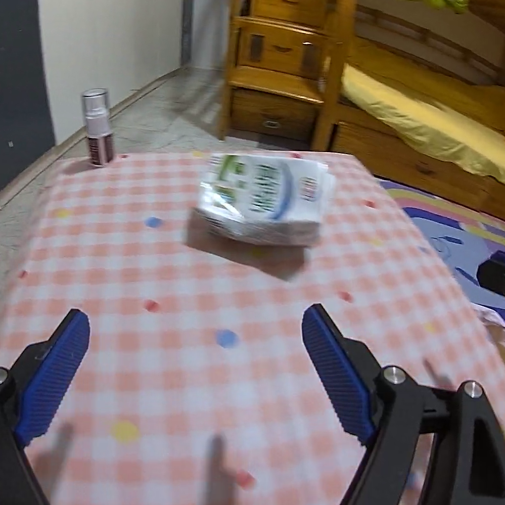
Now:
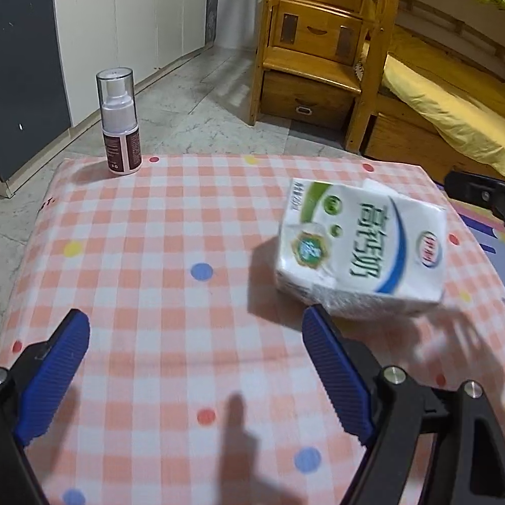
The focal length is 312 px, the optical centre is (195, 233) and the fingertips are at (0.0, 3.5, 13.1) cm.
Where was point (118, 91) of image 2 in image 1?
[96, 105]
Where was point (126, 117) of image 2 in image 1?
[103, 123]
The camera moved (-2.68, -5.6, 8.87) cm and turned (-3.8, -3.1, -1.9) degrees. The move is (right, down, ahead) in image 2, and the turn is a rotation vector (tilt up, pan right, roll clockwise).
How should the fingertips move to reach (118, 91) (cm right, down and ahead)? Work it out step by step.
Same point in image 1: (96, 105)
Lens distortion: too large to triangulate
Depth ≈ 23.3 cm
Right of the camera ≈ -6.4 cm
Down from the camera ≈ -11.7 cm
Offset = (right, down, depth) - fingertips = (-6.4, -11.7, 23.3) - (0.0, 3.5, 13.1) = (-6.4, -15.2, 10.2) cm
Is that point where the fingertips would close? no
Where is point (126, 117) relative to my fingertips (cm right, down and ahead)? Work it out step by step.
Same point in image 1: (103, 123)
Lens distortion: too large to triangulate
Depth ≈ 24.8 cm
Right of the camera ≈ -5.8 cm
Down from the camera ≈ -9.8 cm
Offset = (right, down, depth) - fingertips = (-5.8, -9.8, 24.8) - (0.0, 3.5, 13.1) = (-5.8, -13.3, 11.7) cm
Is that point where the fingertips would close? no
